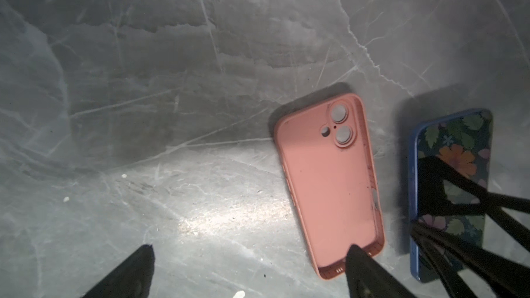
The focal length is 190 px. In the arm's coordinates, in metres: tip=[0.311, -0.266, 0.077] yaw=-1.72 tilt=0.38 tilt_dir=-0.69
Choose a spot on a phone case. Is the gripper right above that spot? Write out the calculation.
Phone case: pixel (329, 170)
Going straight down, the gripper lands at: (232, 200)
Gap right in the image ≈ 0.085 m
Gap up in the image ≈ 0.020 m
Image right, in the arm's axes = (cos(yaw), sin(yaw)) = (cos(-1.72), sin(-1.72)) = (-0.149, -0.989)
Image up, in the arm's axes = (-sin(yaw), cos(yaw)) = (0.989, -0.149)
Move = gap right * image right + gap up * image up = 0.085 * (-0.149, -0.989) + 0.020 * (0.989, -0.149) = (0.007, -0.087) m
Goal = tip + move = (0.311, -0.266) + (0.007, -0.087) = (0.318, -0.353) m
Length of the move = sqrt(0.007^2 + (-0.087)^2) = 0.087 m
Lined up (within 0.02 m)? 0.087 >= 0.02, so no
